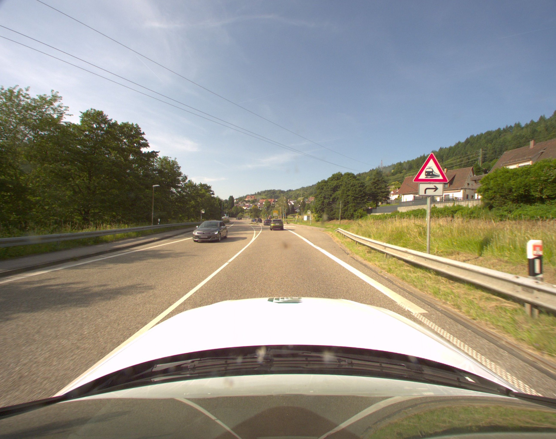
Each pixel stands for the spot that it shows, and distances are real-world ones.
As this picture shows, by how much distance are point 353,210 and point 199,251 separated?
203 ft

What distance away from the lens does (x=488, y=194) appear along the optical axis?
27076 millimetres

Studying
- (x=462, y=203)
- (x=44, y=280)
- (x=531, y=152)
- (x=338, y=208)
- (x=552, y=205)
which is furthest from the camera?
(x=338, y=208)

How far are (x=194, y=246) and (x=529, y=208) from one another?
34624 millimetres

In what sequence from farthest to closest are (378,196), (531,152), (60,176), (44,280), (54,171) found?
(378,196)
(531,152)
(60,176)
(54,171)
(44,280)

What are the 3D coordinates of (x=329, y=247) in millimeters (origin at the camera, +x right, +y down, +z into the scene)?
(2598, 1544, 11279)

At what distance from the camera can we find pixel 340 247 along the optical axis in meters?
10.9

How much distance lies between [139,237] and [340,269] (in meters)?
15.4

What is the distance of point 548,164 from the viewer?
2182 cm

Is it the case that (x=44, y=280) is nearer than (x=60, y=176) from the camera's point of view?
Yes

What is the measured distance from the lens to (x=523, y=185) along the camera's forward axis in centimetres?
2324

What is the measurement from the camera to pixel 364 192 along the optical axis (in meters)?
64.7

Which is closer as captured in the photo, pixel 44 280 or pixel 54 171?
pixel 44 280

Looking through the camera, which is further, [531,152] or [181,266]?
[531,152]

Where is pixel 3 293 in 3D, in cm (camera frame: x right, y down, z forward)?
(-587, 156, 439)

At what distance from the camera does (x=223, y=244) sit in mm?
12707

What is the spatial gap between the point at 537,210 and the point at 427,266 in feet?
97.8

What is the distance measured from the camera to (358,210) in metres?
63.7

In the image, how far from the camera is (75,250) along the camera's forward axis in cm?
929

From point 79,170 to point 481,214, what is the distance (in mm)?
48267

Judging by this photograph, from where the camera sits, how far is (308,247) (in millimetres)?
10867

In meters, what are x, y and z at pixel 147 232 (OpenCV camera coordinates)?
(-11.55, 1.21, 17.94)

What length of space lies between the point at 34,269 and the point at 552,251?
13379 millimetres
